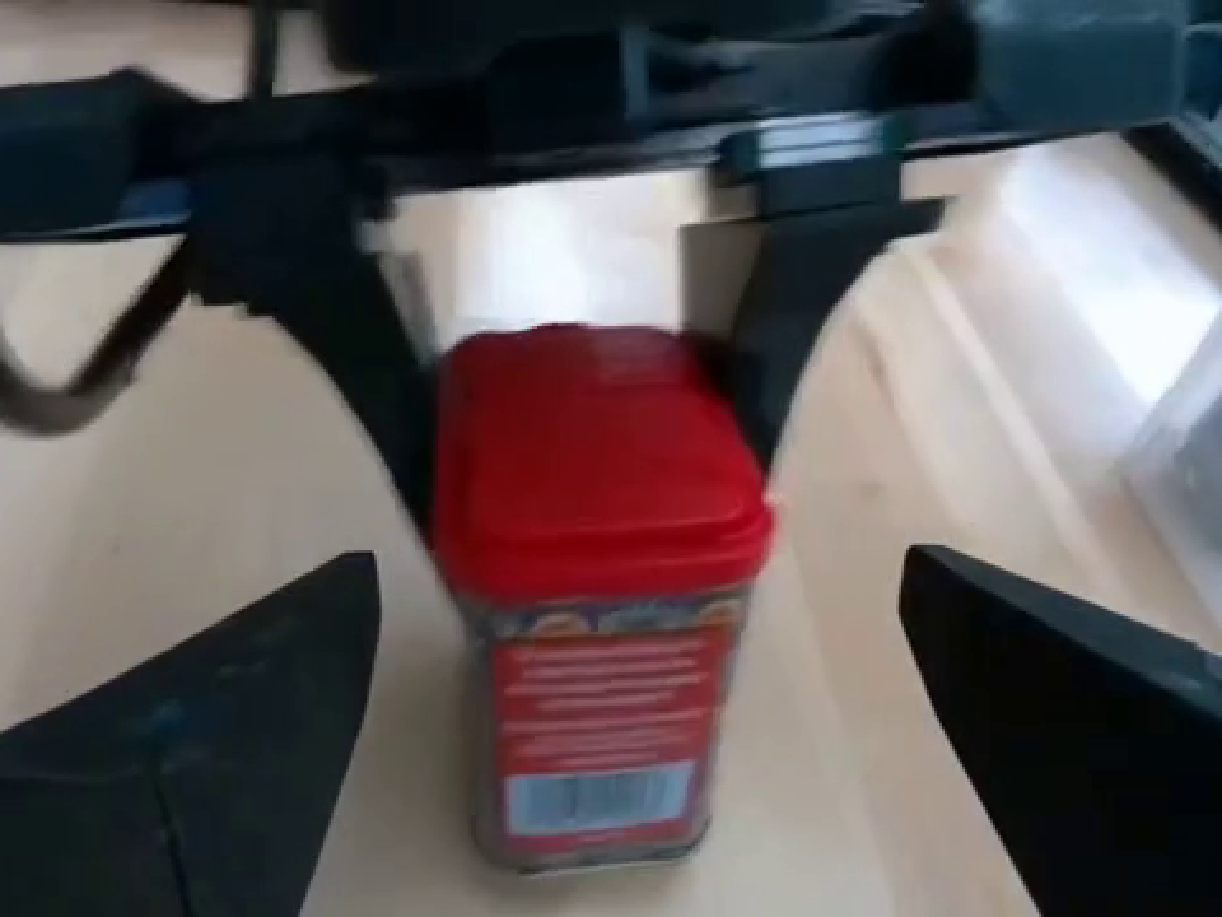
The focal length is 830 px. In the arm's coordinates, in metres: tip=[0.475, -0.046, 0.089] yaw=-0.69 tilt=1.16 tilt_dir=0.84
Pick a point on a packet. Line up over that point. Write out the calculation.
Packet: pixel (596, 599)
Going straight down, the gripper lands at: (616, 671)
Gap right in the image ~ -0.005 m
Gap up in the image ~ 0.003 m
Image right, in the arm's axes = (cos(yaw), sin(yaw)) = (cos(-0.69), sin(-0.69)) = (0.771, -0.637)
Image up, in the arm's axes = (-sin(yaw), cos(yaw)) = (0.637, 0.771)
Move = gap right * image right + gap up * image up = -0.005 * (0.771, -0.637) + 0.003 * (0.637, 0.771) = (-0.002, 0.005) m
New position = tip + move = (0.475, -0.046) + (-0.002, 0.005) = (0.473, -0.041) m
Distance to move = sqrt((-0.002)**2 + 0.005**2) = 0.005 m
Already lined up (within 0.02 m)? 0.005 < 0.02, so yes
